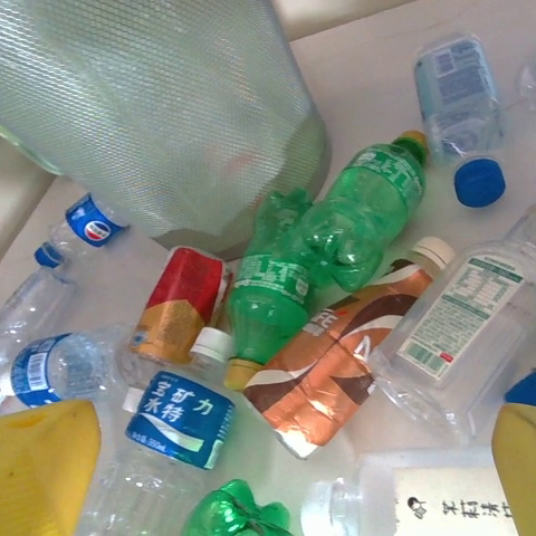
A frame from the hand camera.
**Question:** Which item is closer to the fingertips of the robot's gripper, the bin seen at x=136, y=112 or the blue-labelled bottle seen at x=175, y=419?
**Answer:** The blue-labelled bottle.

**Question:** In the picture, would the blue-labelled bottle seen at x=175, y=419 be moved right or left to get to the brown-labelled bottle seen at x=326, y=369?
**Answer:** Right.

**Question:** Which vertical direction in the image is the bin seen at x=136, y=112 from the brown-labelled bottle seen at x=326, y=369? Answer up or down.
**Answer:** Up.

